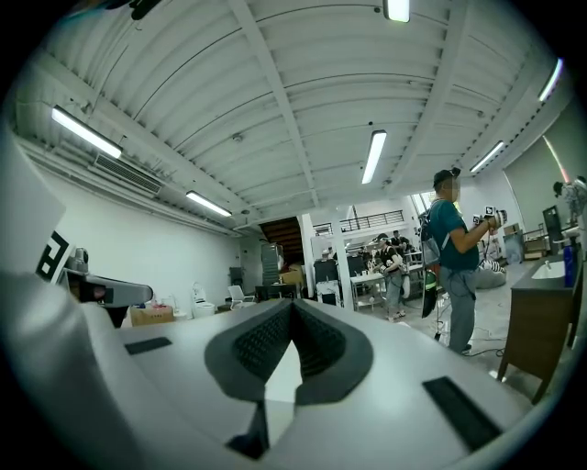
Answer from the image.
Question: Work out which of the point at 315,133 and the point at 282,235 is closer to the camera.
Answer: The point at 315,133 is nearer.

